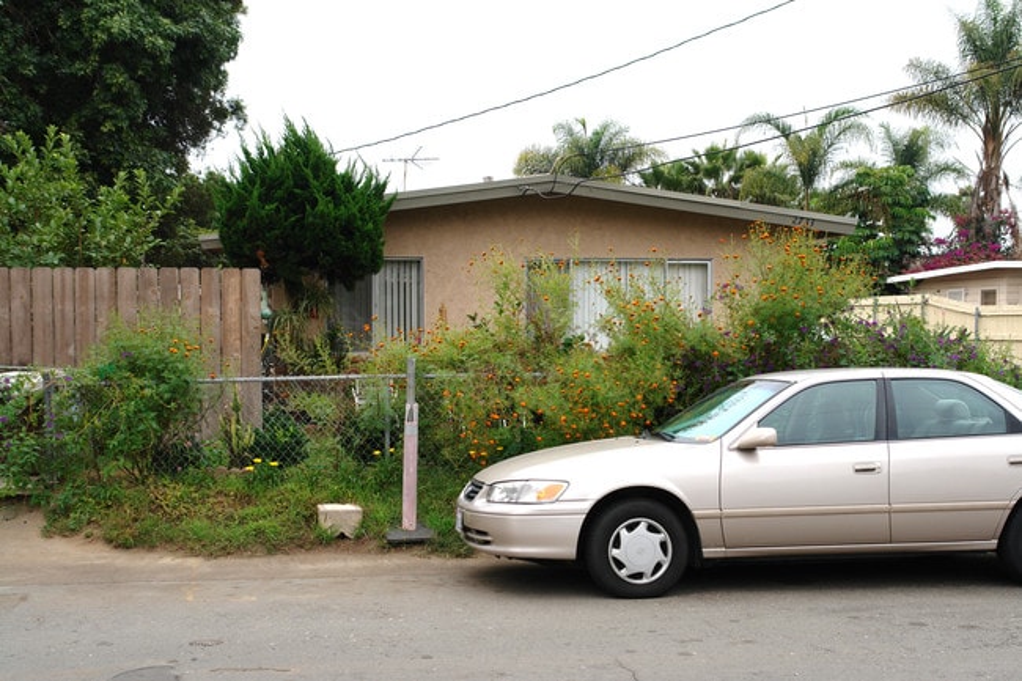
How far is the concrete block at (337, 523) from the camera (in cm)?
783.6
